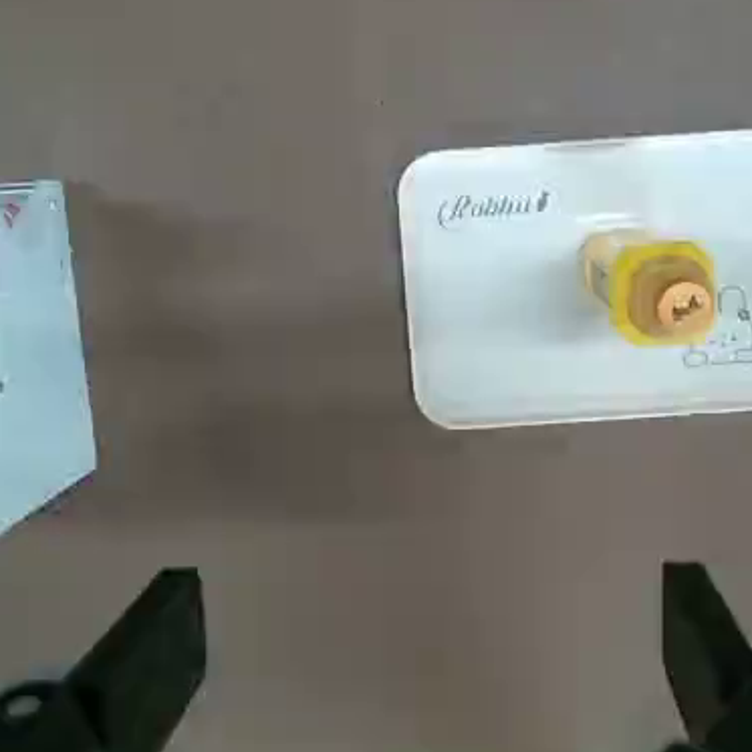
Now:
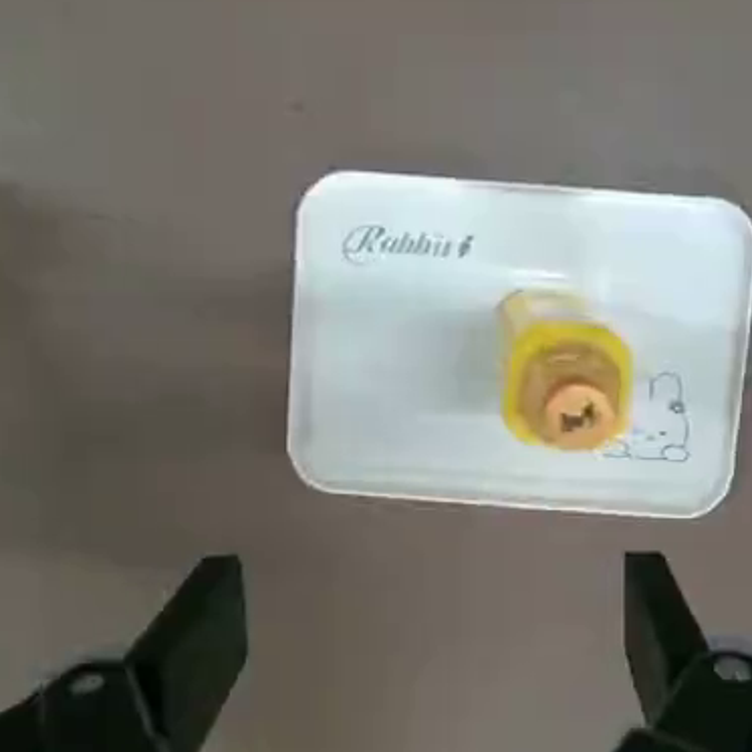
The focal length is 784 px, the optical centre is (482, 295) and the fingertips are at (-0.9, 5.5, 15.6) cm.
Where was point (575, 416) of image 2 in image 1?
[683, 307]
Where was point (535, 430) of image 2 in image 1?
[645, 332]
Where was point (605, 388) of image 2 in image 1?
[702, 283]
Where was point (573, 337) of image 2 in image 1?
[663, 252]
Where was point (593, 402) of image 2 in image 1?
[695, 295]
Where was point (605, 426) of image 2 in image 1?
[706, 314]
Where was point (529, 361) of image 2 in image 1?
[632, 276]
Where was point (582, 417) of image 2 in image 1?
[688, 307]
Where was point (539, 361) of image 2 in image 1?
[641, 273]
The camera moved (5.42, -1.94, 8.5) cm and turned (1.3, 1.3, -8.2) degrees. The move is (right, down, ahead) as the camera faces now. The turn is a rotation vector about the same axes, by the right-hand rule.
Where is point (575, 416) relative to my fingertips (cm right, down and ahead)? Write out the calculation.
Match in image 1: (683, 307)
Lens distortion: small
Without the rotation = (683, 307) rotated by (-1.3, -1.3, 8.2) degrees = (659, 352)
Shift in x = 659 - 575 = 84 px
Pixels from centre = 659 - 482 = 177 px
Depth = (focal length × move right - pixels from centre × move ahead) / shift = (784 × 5.42 - 177 × 8.5) / 84 = (4249.28 - 1504.5) / 84 = 2744.78 / 84 = 32.7 cm
Right of the camera = (x - centre x) × depth / focal length = (575 - 482) × 32.7 / 784 = 3.9 cm
Down from the camera = (y - centre y) × depth / focal length = (416 - 295) × 32.7 / 784 = 5.0 cm
From the fingertips = (right, down, depth) - fingertips = (3.9, 5.0, 32.7) - (-0.9, 5.5, 15.6) = (4.8, -0.5, 17.1) cm
Between the fingers? no
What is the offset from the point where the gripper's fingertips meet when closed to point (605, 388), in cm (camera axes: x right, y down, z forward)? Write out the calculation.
Match in image 1: (702, 283)
Lens distortion: small
Without the rotation = (702, 283) rotated by (-1.3, -1.3, 8.2) degrees = (681, 331)
Shift in x = 681 - 605 = 76 px
Pixels from centre = 681 - 482 = 199 px
Depth = (focal length × move right - pixels from centre × move ahead) / shift = (784 × 5.42 - 199 × 8.5) / 76 = (4249.28 - 1691.5) / 76 = 2557.78 / 76 = 33.7 cm
Right of the camera = (x - centre x) × depth / focal length = (605 - 482) × 33.7 / 784 = 5.3 cm
Down from the camera = (y - centre y) × depth / focal length = (388 - 295) × 33.7 / 784 = 4.0 cm
From the fingertips = (right, down, depth) - fingertips = (5.3, 4.0, 33.7) - (-0.9, 5.5, 15.6) = (6.2, -1.5, 18.1) cm
Between the fingers? no
